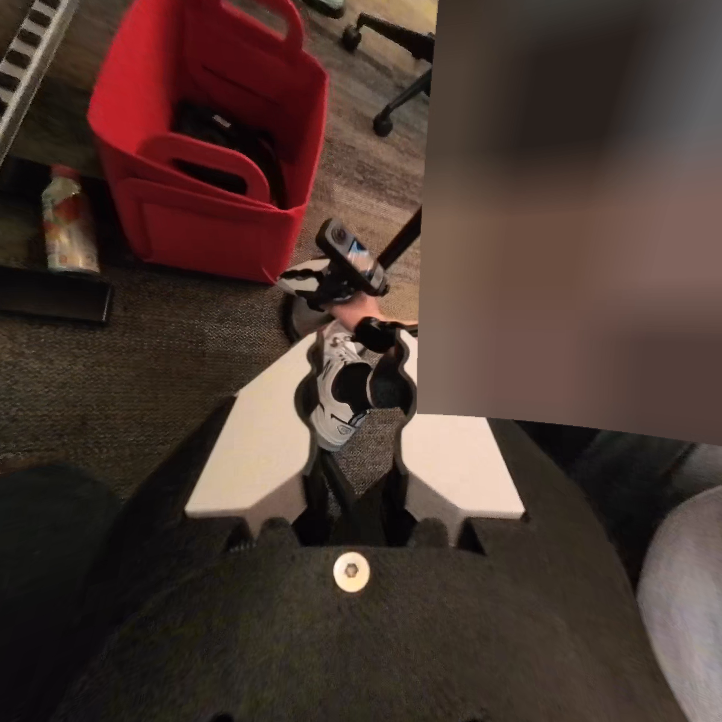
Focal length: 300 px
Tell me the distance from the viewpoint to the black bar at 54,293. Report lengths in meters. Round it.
Approximately 0.51 m.
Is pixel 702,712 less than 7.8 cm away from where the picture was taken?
No
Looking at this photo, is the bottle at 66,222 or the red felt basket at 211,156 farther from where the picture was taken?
I'd go with the bottle.
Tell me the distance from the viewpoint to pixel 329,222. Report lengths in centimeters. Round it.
38 cm.
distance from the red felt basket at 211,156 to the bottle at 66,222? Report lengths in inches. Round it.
roughly 11 in
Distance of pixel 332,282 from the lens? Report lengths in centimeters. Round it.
45 cm or so.
